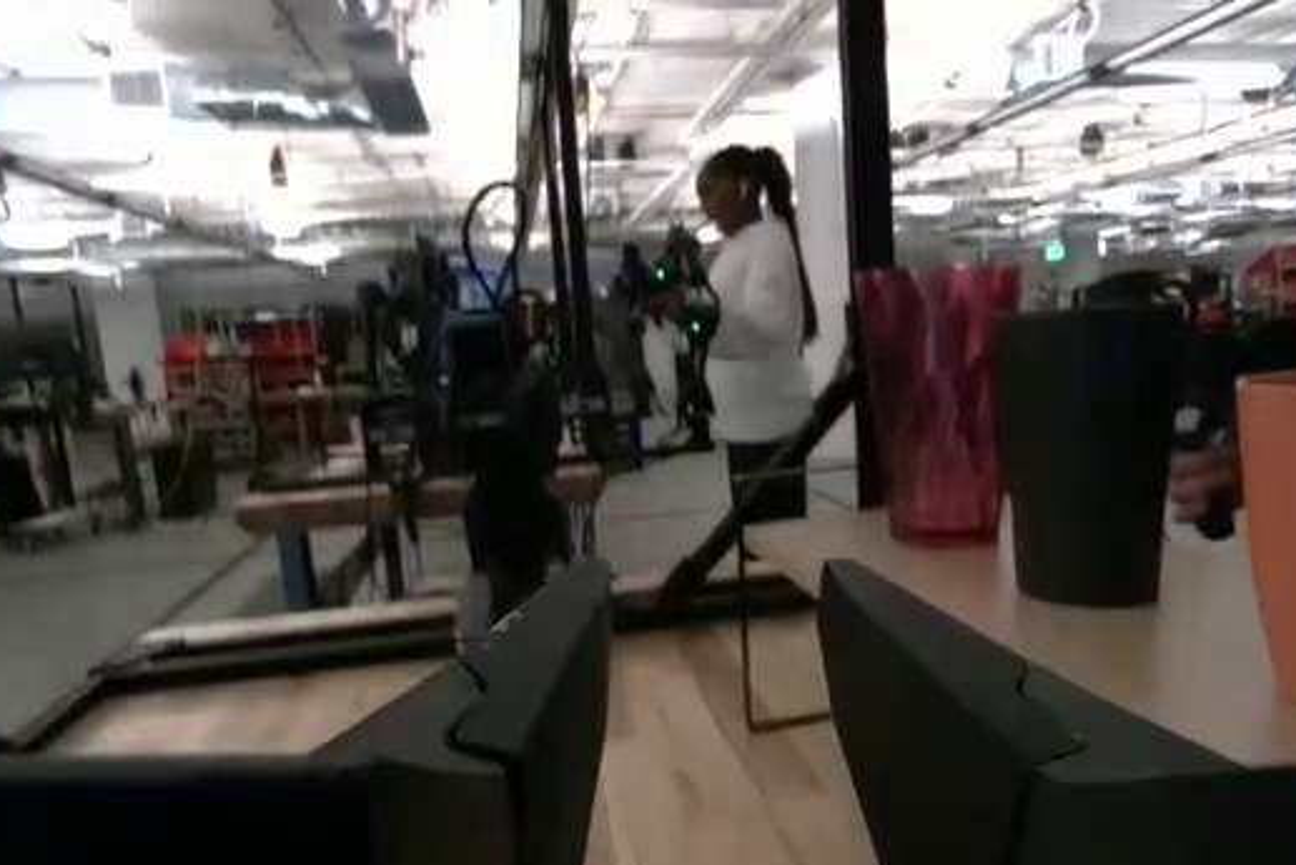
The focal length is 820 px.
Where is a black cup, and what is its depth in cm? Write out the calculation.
Position in the image: (1091, 359)
Endpoints: (1087, 309), (1087, 605)
Size in the image = 605 - 309 = 296 px
Physical size ≈ 13.0 cm
Depth = focal length * physical size / size in the image = 820 * 13.0 / 296 = 36.0 cm
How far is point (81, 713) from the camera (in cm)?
67.6
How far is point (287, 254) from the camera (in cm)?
525.4
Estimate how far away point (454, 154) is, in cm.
517.8
